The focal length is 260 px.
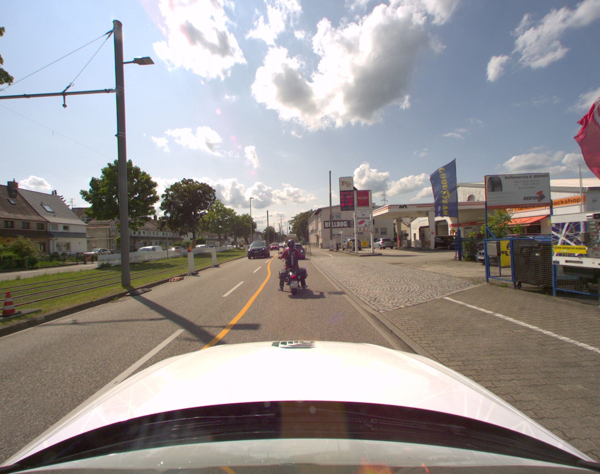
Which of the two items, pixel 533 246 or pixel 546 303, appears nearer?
pixel 546 303

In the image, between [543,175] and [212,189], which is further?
[212,189]

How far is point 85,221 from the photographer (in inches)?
1828

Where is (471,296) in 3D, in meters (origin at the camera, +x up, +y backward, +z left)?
(-1.40, -6.46, -4.09)

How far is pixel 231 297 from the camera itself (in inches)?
289

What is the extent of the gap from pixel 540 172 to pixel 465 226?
30.4 meters

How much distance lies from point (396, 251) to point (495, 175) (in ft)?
67.0

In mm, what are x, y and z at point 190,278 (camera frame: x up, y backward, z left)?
(-1949, -12127, 5169)

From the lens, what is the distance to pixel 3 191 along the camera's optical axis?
32642mm

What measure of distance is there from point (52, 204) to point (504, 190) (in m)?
53.7

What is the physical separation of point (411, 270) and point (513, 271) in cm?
468

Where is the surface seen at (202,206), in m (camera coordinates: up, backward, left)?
(4.63, -39.87, 15.16)

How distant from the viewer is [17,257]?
21.5 metres

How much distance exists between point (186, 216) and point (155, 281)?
30.0 meters

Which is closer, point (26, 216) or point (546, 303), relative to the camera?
point (546, 303)

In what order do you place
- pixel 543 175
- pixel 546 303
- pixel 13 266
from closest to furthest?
pixel 546 303
pixel 543 175
pixel 13 266

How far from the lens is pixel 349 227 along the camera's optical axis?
1957 inches

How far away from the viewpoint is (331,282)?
984 centimetres

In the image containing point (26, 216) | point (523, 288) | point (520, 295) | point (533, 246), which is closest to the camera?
point (520, 295)

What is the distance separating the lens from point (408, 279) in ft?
30.0

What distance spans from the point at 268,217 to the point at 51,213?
42822 mm

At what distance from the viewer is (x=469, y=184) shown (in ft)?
111

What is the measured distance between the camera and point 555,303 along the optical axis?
5.36 meters
